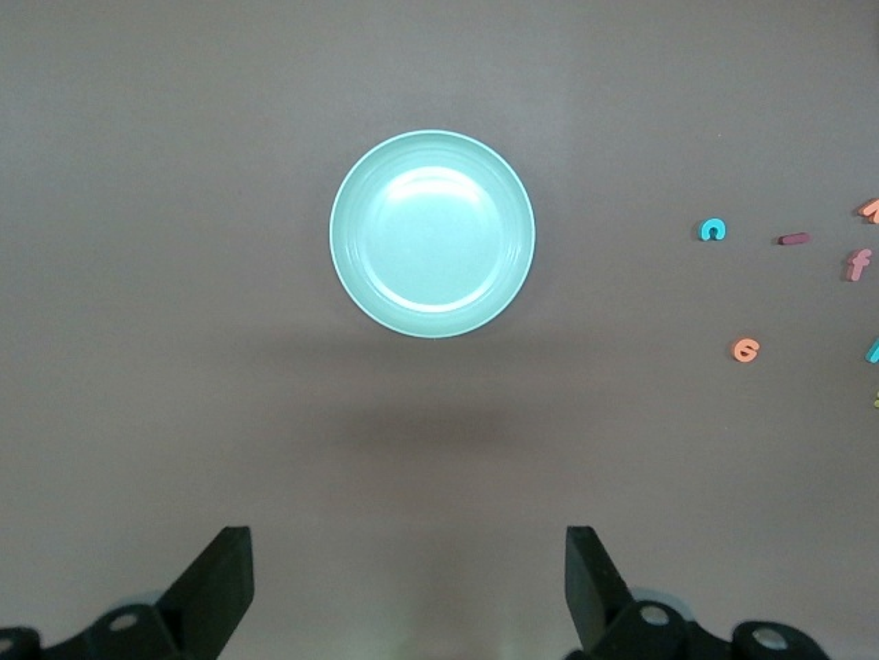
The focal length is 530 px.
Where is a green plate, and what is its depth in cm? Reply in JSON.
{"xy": [431, 234], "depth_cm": 53.2}
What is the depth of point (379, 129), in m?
0.52
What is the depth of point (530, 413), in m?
0.58
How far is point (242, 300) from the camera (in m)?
0.55
